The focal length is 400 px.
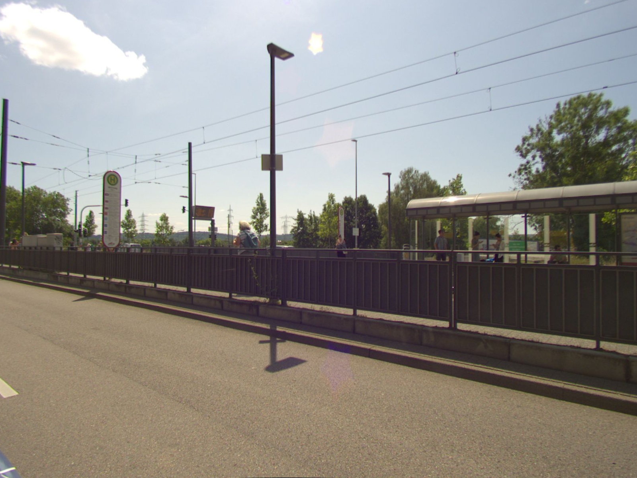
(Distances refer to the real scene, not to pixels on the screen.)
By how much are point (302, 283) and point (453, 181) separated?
32910 mm

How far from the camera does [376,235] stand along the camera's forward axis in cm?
7132

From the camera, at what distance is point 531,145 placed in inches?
1809

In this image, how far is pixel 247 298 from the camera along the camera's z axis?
7.26 m

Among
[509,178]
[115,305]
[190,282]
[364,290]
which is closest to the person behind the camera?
[364,290]

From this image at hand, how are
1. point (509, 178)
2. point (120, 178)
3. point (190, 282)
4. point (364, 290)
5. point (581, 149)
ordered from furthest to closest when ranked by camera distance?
point (509, 178) > point (581, 149) > point (120, 178) > point (190, 282) > point (364, 290)

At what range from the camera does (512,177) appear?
45.1 meters

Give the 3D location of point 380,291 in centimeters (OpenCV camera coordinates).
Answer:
(86, 71, 562)

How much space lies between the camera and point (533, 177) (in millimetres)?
49942

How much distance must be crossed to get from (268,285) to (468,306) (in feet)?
11.2

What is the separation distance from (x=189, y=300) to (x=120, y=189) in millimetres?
5561

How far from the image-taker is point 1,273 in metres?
17.4

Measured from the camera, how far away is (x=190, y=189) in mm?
29152

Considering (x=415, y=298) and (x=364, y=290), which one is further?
(x=364, y=290)

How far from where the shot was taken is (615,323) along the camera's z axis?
4.06 meters

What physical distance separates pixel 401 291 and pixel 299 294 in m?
1.76

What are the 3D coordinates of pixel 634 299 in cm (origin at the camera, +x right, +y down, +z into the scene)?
(295, 55, 396)

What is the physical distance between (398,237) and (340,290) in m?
60.7

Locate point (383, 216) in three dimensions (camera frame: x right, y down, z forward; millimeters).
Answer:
(10379, -3612, 65534)

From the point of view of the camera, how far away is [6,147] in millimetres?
20063

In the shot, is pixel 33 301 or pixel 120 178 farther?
pixel 120 178

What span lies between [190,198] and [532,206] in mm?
22515

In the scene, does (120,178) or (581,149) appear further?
(581,149)
